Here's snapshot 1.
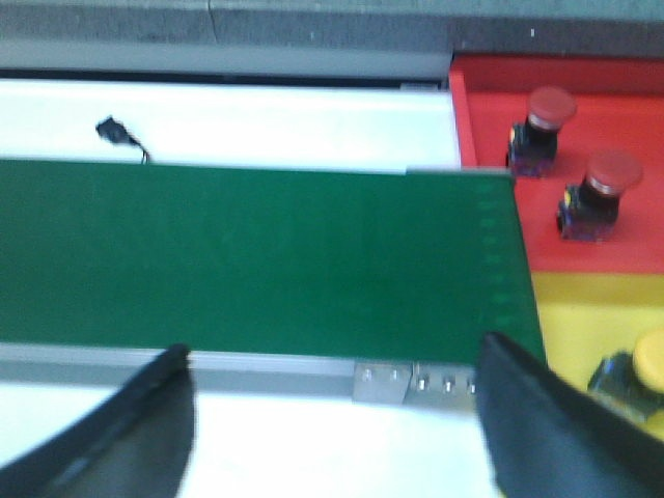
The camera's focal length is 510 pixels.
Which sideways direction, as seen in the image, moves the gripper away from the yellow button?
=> left
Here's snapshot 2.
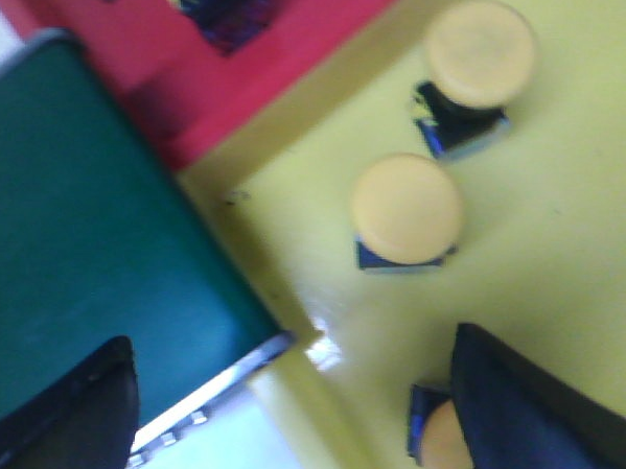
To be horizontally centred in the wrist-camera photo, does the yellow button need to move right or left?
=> left
